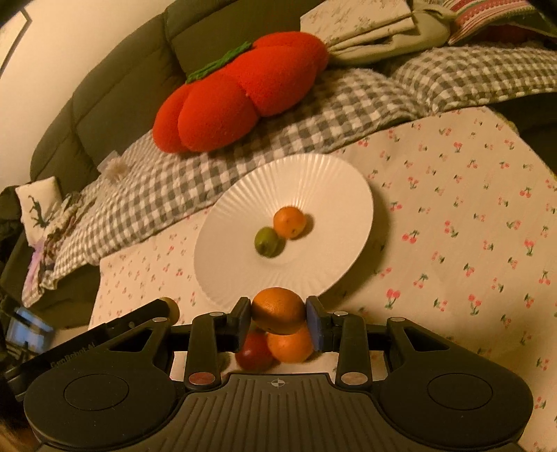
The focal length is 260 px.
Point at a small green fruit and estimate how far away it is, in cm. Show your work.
Pixel: (267, 240)
Opposite edges: (262, 255), (271, 227)
Apparent size = sqrt((271 - 262)**2 + (255 - 227)**2) = 29 px
Physical size ~ 3.2 cm
Depth = focal length * physical size / apparent size = 260 * 3.2 / 29 = 28.7 cm
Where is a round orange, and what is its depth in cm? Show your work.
Pixel: (279, 310)
Opposite edges: (277, 287), (279, 335)
Apparent size = sqrt((279 - 277)**2 + (335 - 287)**2) = 48 px
Physical size ~ 2.6 cm
Depth = focal length * physical size / apparent size = 260 * 2.6 / 48 = 14.1 cm
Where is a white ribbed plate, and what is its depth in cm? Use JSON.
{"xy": [314, 180], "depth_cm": 30.0}
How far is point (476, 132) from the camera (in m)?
0.24
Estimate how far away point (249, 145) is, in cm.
38.6
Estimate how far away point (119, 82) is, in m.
0.70
